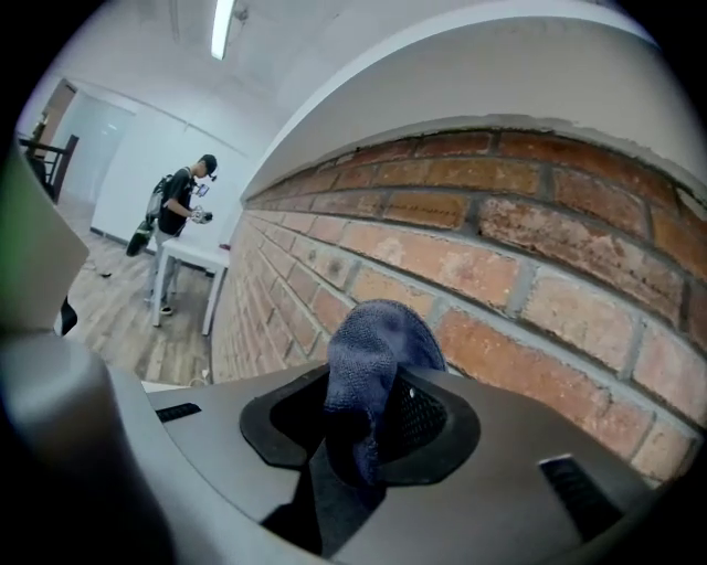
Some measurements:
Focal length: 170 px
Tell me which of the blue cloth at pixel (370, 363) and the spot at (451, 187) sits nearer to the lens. blue cloth at pixel (370, 363)
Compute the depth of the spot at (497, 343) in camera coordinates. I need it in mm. 106
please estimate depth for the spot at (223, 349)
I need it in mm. 682
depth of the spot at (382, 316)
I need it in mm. 94
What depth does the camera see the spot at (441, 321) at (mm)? 141
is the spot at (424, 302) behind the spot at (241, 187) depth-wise No
